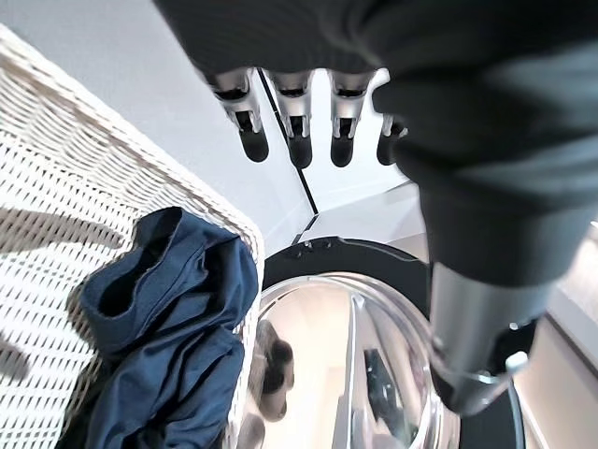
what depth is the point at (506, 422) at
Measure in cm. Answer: About 29.5 cm from the camera.
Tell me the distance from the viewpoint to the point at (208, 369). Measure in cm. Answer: I'd estimate 27.6 cm.
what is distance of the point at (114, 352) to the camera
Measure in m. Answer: The point at (114, 352) sits about 0.250 m away.
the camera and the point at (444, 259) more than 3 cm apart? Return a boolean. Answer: true
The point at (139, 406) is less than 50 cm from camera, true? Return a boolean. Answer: true
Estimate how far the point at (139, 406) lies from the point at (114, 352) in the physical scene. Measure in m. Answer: It comes to 0.050 m.
